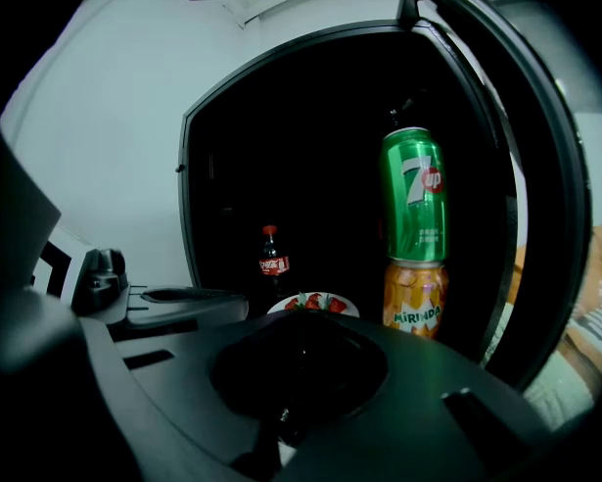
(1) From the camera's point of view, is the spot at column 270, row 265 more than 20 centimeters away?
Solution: yes
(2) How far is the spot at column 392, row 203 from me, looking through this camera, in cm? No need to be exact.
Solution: 11 centimeters
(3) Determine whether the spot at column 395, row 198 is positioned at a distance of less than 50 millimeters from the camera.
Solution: no
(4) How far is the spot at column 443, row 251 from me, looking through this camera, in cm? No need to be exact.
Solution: 9 centimeters
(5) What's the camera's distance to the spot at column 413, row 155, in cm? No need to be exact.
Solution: 9 centimeters
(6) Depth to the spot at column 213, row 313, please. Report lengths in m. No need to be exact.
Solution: 0.10 meters
